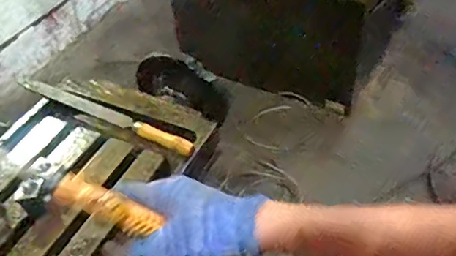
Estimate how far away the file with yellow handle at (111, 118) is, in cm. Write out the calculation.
Edge pixels: (19, 83), (191, 153)
Real span ≈ 24.3 cm
Span in the image = √((191 - 19)² + (153 - 83)²) = 186 px
Focal length ≈ 510 px
Distance = focal length · real span / span in the image = 510 · 24.3 / 186 = 66.6 cm
